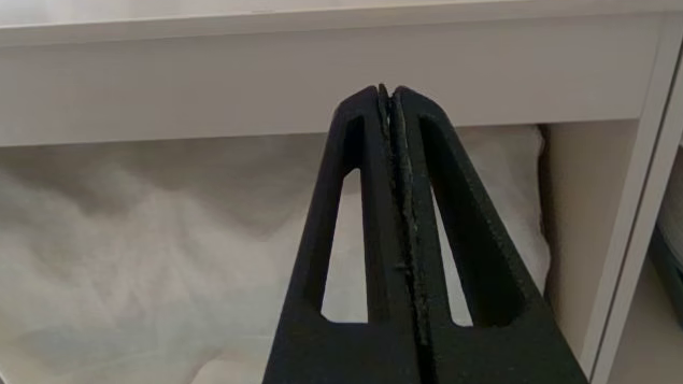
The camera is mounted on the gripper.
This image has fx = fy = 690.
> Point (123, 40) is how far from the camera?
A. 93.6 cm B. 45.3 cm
B. 45.3 cm
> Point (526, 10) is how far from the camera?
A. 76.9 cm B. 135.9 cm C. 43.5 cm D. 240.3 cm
C. 43.5 cm
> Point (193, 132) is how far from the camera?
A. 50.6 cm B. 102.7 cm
A. 50.6 cm
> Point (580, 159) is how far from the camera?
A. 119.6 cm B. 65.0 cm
B. 65.0 cm
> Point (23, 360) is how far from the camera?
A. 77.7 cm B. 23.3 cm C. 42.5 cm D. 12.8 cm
A. 77.7 cm
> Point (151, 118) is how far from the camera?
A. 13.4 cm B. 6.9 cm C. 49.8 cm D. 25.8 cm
C. 49.8 cm
